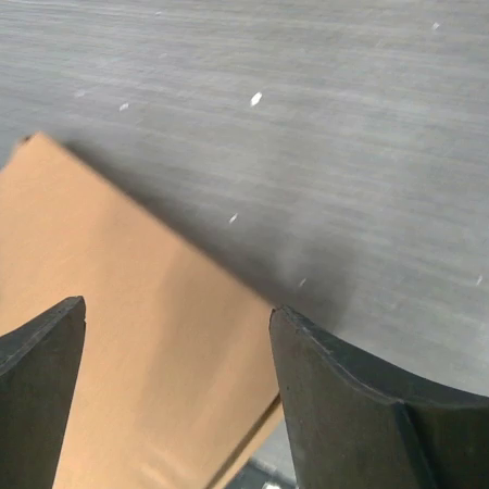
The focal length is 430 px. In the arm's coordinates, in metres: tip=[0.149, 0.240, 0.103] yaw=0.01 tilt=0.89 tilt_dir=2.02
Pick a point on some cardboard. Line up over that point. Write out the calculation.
Cardboard: pixel (174, 404)
Going straight down, the gripper lands at: (236, 289)
Error right in the picture ≈ -0.020 m
Error up in the picture ≈ -0.051 m
Picture right, in the arm's axes = (cos(yaw), sin(yaw)) = (cos(0.01), sin(0.01)) = (1.000, 0.010)
Picture up, in the arm's axes = (-sin(yaw), cos(yaw)) = (-0.010, 1.000)
Move = error right × picture right + error up × picture up = -0.020 × (1.000, 0.010) + (-0.051) × (-0.010, 1.000) = (-0.019, -0.051) m
Target = tip + move = (0.149, 0.240) + (-0.019, -0.051) = (0.130, 0.189) m
Length of the move = √((-0.019)² + (-0.051)²) = 0.054 m
Lined up before the move (within 0.02 m)? 0.054 ≥ 0.02, so no
